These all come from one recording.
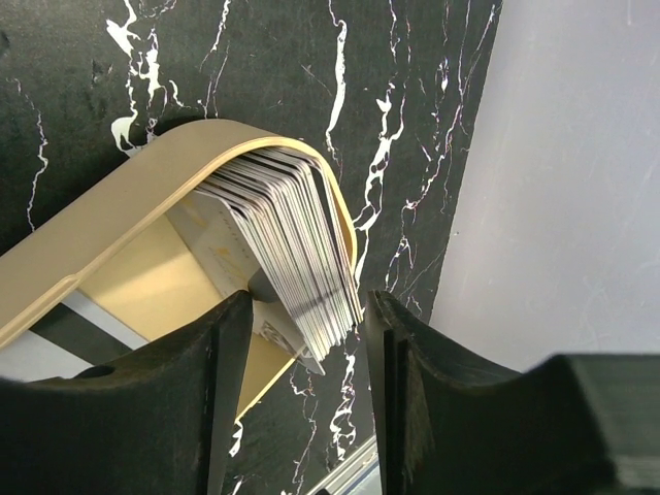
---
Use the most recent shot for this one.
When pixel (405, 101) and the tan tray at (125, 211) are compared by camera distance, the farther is pixel (405, 101).
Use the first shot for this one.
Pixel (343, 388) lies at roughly 33 cm from the camera.
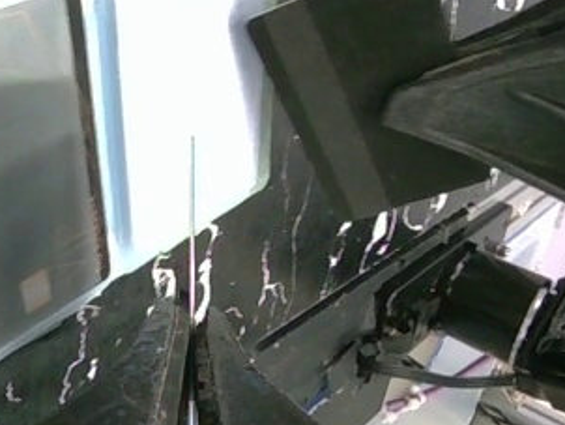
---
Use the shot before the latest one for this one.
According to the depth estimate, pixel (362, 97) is 21 cm from the camera.
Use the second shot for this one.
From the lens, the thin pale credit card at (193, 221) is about 25 cm away.
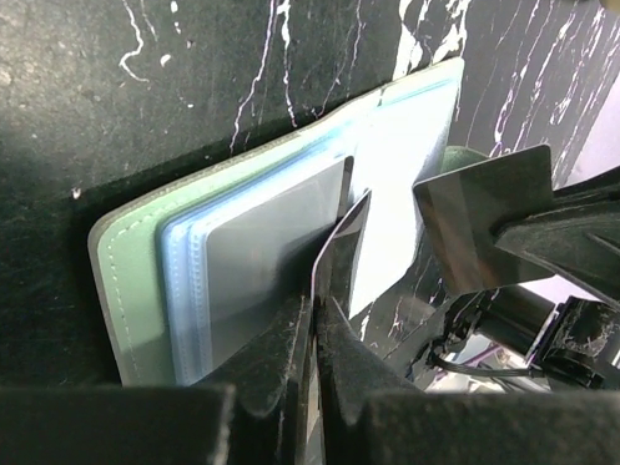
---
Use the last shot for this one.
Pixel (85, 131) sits 9 cm from the camera.
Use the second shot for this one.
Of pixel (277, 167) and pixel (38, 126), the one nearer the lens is pixel (38, 126).
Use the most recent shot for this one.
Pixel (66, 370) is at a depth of 11 cm.
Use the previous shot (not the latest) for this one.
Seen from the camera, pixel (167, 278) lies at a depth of 25 cm.
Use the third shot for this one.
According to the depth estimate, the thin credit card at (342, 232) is 15 cm from the camera.
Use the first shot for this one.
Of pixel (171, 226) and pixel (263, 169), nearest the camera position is pixel (263, 169).
